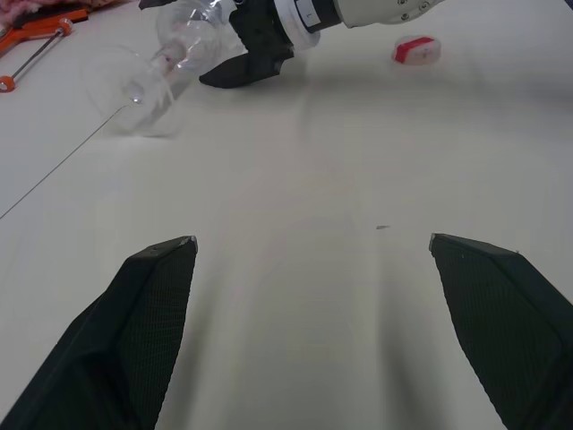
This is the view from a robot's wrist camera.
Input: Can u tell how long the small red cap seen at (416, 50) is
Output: 4.1 centimeters
